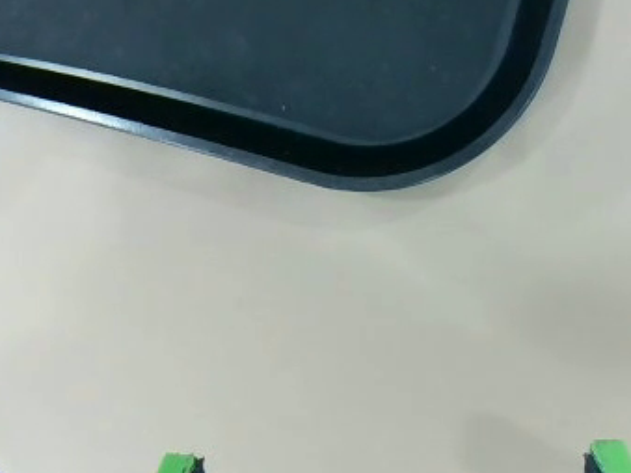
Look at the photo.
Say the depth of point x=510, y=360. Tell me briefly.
Somewhere near 0.21 m.

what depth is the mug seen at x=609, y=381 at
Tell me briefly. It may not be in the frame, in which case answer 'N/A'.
N/A

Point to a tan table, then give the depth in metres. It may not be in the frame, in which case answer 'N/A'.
x=360, y=341, 0.22 m

